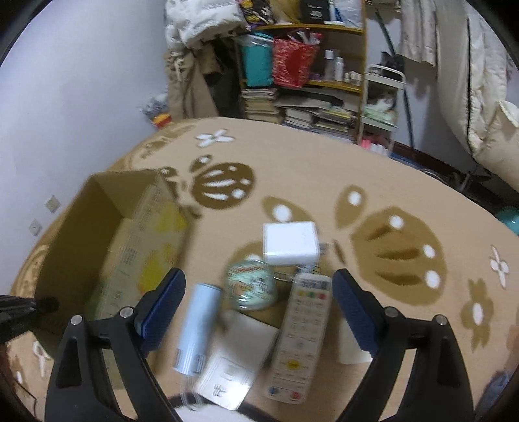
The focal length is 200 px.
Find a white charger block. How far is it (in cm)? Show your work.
Location: (290, 242)
Edge pixels: (262, 244), (319, 244)
Size in pixels = 319 - 262 = 57 px
Actual size ≈ 6.6 cm
Distance from the camera = focal length * actual size / size in pixels = 200 * 6.6 / 57 = 23.2 cm
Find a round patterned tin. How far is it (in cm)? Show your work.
Location: (251, 286)
Edge pixels: (224, 286), (275, 283)
Size in pixels = sqrt((275 - 224)^2 + (286 - 283)^2) = 51 px
Actual size ≈ 5.6 cm
Distance from the camera = focal length * actual size / size in pixels = 200 * 5.6 / 51 = 22.0 cm
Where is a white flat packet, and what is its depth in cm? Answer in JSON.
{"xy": [232, 366], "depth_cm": 15.7}
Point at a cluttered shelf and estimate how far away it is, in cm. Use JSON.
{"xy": [305, 68], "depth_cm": 72.3}
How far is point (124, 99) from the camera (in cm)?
88.6
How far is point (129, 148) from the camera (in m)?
1.081
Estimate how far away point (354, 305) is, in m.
0.076
